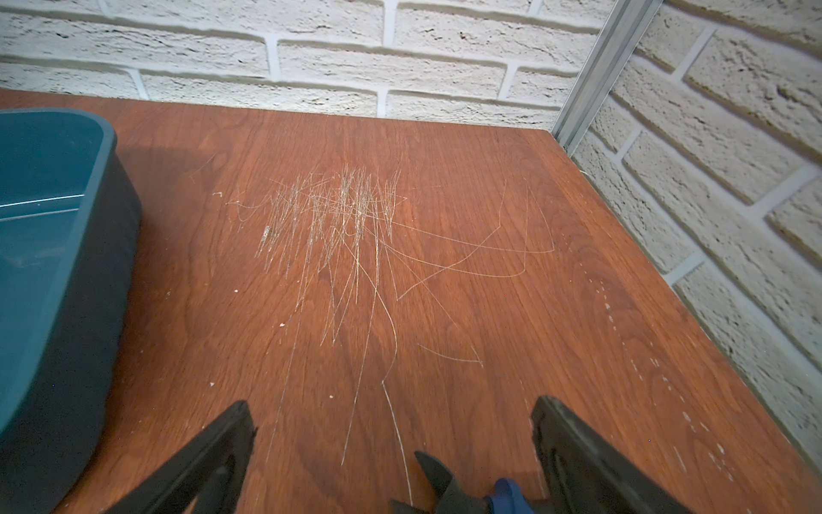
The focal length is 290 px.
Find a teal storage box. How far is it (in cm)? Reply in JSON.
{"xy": [69, 202], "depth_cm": 22.6}
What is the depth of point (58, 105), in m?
0.314
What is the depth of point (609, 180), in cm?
39.8
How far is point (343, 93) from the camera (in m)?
0.390
